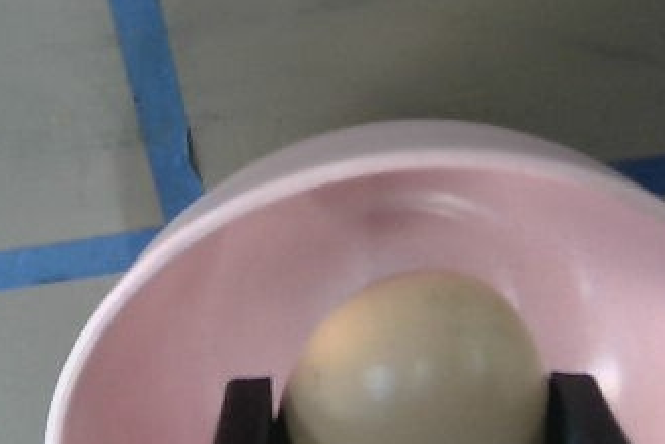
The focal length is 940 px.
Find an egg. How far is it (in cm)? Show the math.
Location: (414, 402)
Edge pixels: (286, 425), (542, 425)
Span in pixels = 542 - 286 = 256 px
Physical span ≈ 4.0 cm
Distance = focal length * physical span / span in pixels = 940 * 4.0 / 256 = 14.7 cm
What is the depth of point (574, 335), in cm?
20.5
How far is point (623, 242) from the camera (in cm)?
18.2
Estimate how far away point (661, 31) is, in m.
0.194
